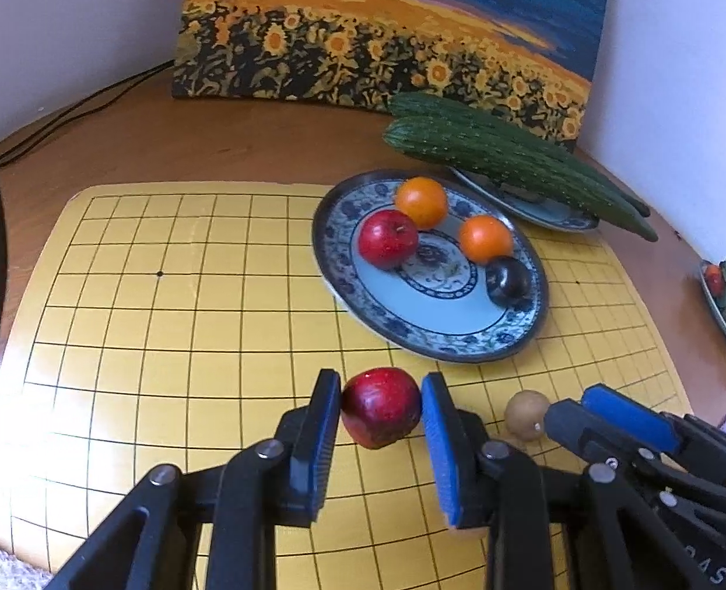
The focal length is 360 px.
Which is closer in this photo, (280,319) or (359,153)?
(280,319)

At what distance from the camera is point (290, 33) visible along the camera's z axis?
0.277 metres

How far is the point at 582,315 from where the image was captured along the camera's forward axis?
222 millimetres

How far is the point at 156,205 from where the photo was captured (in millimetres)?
197

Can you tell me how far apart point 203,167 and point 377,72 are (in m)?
0.205

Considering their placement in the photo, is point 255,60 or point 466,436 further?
point 255,60

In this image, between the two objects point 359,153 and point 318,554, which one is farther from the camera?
point 359,153

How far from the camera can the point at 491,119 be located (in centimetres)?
26.4

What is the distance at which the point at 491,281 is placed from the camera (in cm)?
19.3

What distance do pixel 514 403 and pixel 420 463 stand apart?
0.052 m

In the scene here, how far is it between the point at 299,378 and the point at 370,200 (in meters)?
0.129

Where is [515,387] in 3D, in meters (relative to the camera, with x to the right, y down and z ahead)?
(0.082, 0.050, 0.176)

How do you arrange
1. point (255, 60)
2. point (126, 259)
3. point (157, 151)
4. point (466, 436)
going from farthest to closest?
1. point (255, 60)
2. point (157, 151)
3. point (126, 259)
4. point (466, 436)

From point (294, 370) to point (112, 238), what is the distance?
139 mm

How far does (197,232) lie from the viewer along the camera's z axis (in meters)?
0.191

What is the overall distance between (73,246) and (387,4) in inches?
13.76

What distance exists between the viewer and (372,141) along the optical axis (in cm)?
30.2

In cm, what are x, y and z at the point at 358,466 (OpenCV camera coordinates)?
(-0.2, 7.1, 13.7)

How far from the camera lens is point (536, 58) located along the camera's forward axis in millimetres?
319

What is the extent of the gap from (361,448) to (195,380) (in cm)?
7.8

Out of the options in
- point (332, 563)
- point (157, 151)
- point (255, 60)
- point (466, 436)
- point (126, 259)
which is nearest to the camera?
point (466, 436)

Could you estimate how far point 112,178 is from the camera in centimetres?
20.9

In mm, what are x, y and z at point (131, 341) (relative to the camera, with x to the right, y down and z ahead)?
(-111, 23, 144)
